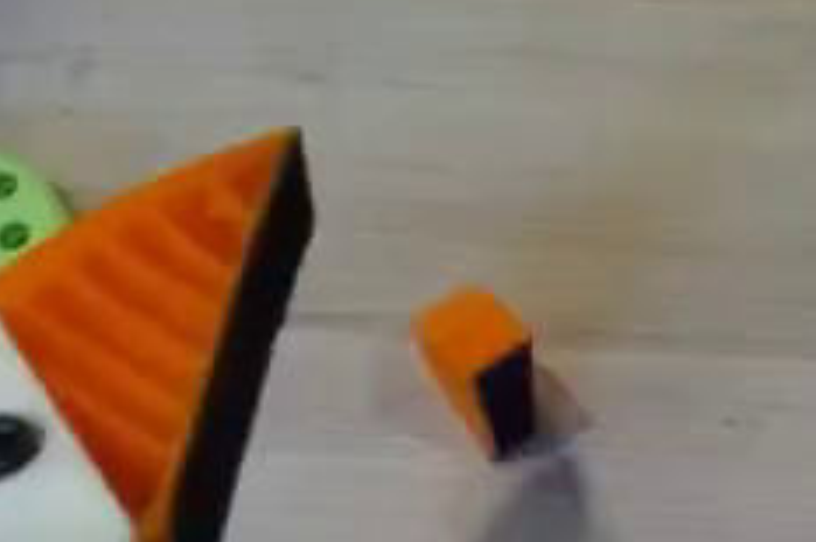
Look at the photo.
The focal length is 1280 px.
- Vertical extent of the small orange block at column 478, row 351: 8.9 centimetres
